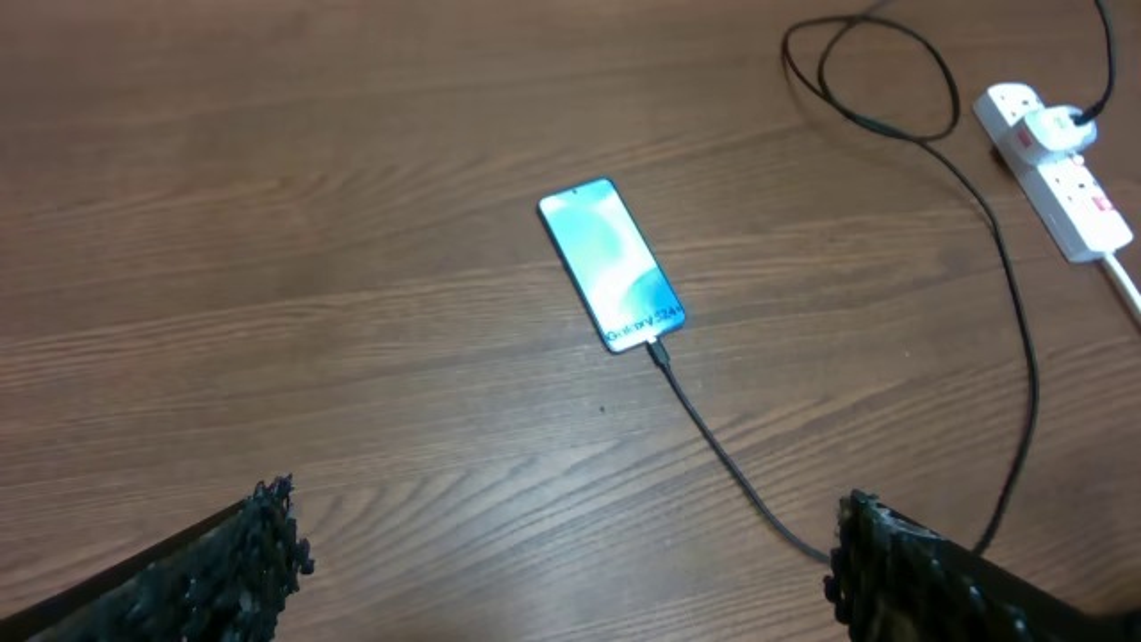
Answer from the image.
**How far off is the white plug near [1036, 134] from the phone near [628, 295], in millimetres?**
444 mm

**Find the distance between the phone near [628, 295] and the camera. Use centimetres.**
49.5 cm

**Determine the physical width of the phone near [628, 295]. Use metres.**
0.073 m

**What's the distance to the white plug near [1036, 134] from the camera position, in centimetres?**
56.3 cm

